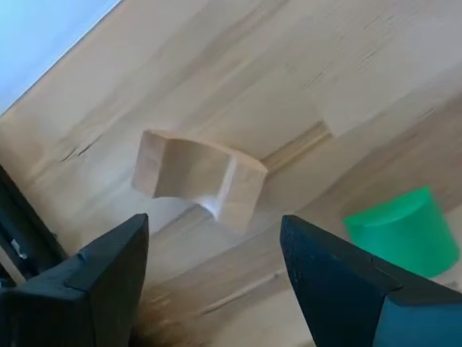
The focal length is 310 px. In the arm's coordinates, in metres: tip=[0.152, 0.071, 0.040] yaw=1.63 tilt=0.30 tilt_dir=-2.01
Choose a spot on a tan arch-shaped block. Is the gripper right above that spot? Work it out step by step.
Tan arch-shaped block: at (194, 170)
Where the gripper would land: (236, 198)
Gap right in the image: about -0.021 m
Gap up in the image: about 0.012 m
Image right, in the arm's axes = (cos(yaw), sin(yaw)) = (cos(1.63), sin(1.63)) = (-0.059, 0.998)
Image up, in the arm's axes = (-sin(yaw), cos(yaw)) = (-0.998, -0.059)
Move = gap right * image right + gap up * image up = -0.021 * (-0.059, 0.998) + 0.012 * (-0.998, -0.059) = (-0.011, -0.022) m
New position = tip + move = (0.152, 0.071) + (-0.011, -0.022) = (0.141, 0.049) m
Distance to move = sqrt((-0.011)^2 + (-0.022)^2) = 0.025 m
Lined up (within 0.02 m)? 0.025 >= 0.02, so no
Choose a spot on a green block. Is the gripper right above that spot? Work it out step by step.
Green block: at (399, 230)
Where the gripper would land: (236, 198)
Gap right in the image: about 0.071 m
Gap up in the image: about -0.010 m
Image right, in the arm's axes = (cos(yaw), sin(yaw)) = (cos(1.63), sin(1.63)) = (-0.059, 0.998)
Image up, in the arm's axes = (-sin(yaw), cos(yaw)) = (-0.998, -0.059)
Move = gap right * image right + gap up * image up = 0.071 * (-0.059, 0.998) + (-0.010) * (-0.998, -0.059) = (0.006, 0.071) m
New position = tip + move = (0.152, 0.071) + (0.006, 0.071) = (0.158, 0.142) m
Distance to move = sqrt(0.006^2 + 0.071^2) = 0.071 m
Lined up (within 0.02 m)? 0.071 >= 0.02, so no
